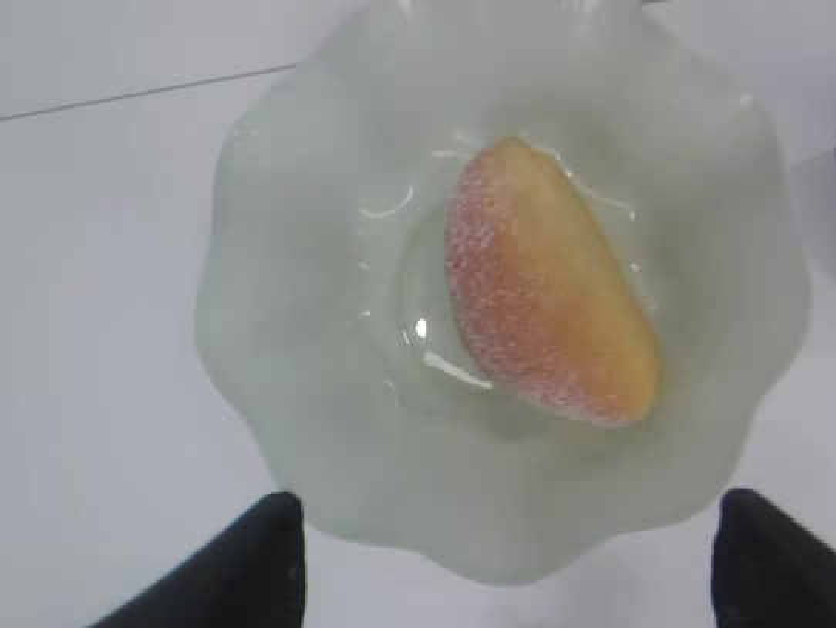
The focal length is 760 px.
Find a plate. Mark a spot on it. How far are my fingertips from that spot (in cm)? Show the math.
Where the fingertips would meet: pixel (510, 545), depth ≈ 12.0 cm
Plate: pixel (309, 432), depth ≈ 29.6 cm
Ahead = object depth - fingertip depth = 29.6 - 12.0 = 17.6 cm
Right of the fingertips ≈ -7.5 cm
Down from the fingertips ≈ 0.2 cm
Straight-line distance = √(ahead² + right² + down²) = √(17.6² + (-7.5)² + 0.2²) = 19.1 cm
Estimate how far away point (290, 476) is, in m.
0.288
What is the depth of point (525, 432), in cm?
32.1
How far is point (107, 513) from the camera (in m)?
0.332
